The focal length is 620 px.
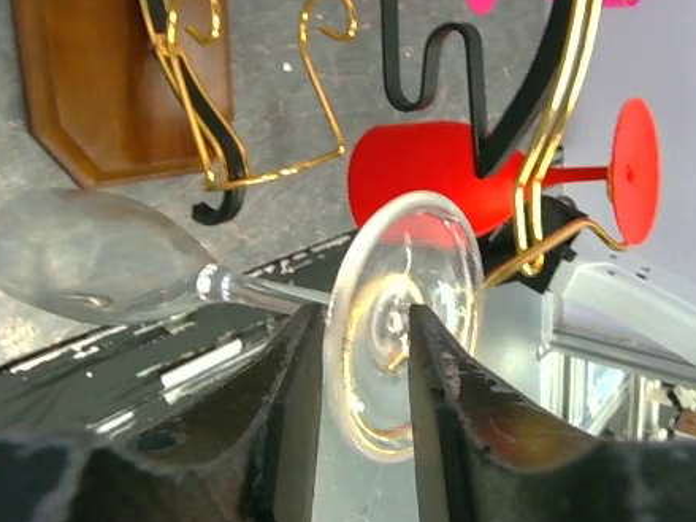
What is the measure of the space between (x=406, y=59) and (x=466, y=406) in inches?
21.54

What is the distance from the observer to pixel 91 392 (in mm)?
406

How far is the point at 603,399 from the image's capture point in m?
1.17

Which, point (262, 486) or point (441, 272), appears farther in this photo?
point (441, 272)

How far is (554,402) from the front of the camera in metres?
1.01

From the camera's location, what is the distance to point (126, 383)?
423 millimetres

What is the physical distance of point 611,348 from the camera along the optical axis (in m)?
0.90

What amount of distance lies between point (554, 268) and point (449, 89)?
22.2cm

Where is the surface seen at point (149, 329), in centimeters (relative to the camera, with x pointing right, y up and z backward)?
(-13.5, -4.6, -43.1)

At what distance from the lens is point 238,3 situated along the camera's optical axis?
434mm

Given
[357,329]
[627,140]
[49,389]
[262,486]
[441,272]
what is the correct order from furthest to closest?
[49,389], [627,140], [441,272], [357,329], [262,486]

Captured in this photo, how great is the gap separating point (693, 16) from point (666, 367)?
1.530 feet

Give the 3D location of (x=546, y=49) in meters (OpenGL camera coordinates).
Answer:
(0.070, 0.074, -0.211)

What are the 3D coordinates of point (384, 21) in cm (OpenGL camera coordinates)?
(1.5, 10.0, -25.2)

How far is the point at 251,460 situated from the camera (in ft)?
0.21

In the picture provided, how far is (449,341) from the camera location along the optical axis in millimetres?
112

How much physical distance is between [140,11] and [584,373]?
95.6 cm

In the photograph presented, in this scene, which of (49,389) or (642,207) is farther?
(49,389)

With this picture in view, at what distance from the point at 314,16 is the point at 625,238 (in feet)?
1.01

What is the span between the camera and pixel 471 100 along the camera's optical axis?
237mm

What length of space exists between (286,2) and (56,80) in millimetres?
196

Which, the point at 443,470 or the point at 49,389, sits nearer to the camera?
the point at 443,470

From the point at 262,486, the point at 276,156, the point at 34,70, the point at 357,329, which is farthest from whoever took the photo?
the point at 276,156
